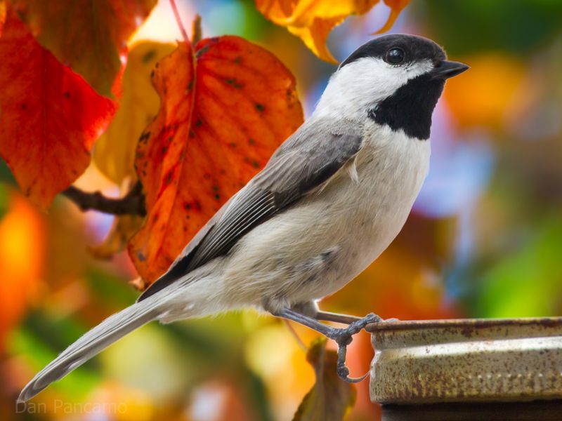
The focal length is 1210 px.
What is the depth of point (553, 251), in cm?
36.0
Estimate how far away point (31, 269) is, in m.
0.326
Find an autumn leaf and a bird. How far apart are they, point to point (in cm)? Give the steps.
Autumn leaf: pixel (207, 139), depth ≈ 23.6 cm
Bird: pixel (305, 205), depth ≈ 27.0 cm
Offset in the image plane ≈ 2.4 cm
Depth offset = 27.0 − 23.6 = 3.4 cm
Distance = √(offset in the image plane² + depth offset²) = √(2.4² + 3.4²) = 4.2 cm
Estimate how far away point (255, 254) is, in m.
0.273
